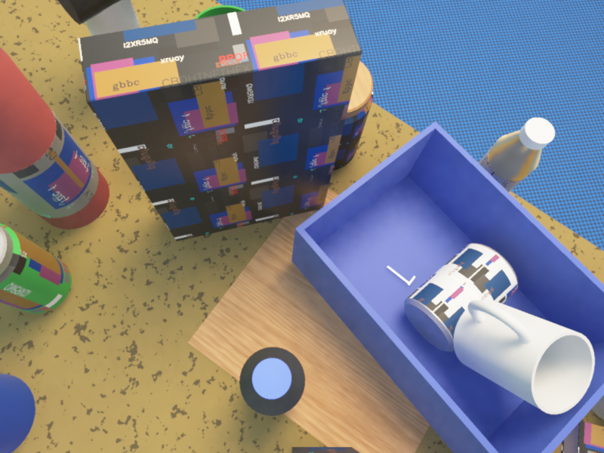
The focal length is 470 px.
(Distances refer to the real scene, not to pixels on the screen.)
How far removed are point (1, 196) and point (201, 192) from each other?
0.30 m

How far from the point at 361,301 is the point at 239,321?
0.17 metres

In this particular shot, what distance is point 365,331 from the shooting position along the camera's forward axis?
502mm

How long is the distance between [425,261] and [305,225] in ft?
0.64

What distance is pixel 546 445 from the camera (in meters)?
0.41

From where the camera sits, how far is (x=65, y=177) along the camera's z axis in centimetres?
49.2

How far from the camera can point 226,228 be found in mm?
586

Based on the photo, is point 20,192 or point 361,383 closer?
point 20,192

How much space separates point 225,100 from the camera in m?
0.34

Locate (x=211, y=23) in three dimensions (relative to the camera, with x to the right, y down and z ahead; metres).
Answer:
(-0.064, -0.142, 0.332)

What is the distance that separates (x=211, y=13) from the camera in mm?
595

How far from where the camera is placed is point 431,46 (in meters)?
1.70

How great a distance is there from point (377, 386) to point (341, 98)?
330mm

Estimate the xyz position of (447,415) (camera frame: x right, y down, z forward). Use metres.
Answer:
(0.137, 0.178, 0.444)

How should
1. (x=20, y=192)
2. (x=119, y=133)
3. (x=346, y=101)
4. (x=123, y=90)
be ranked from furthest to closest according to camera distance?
(x=20, y=192)
(x=346, y=101)
(x=119, y=133)
(x=123, y=90)

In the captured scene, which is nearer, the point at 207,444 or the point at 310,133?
the point at 310,133

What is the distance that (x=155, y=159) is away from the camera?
39.4 centimetres
